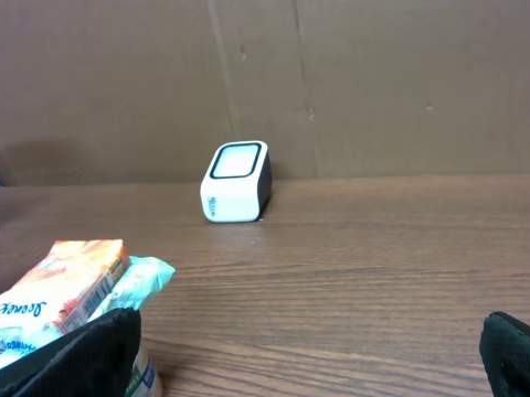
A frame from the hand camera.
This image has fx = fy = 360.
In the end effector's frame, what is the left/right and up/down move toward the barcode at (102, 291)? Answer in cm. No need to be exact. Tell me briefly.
Shift 14 cm left and 8 cm down.
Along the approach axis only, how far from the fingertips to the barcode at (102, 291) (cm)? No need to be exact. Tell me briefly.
Around 11 cm to go.
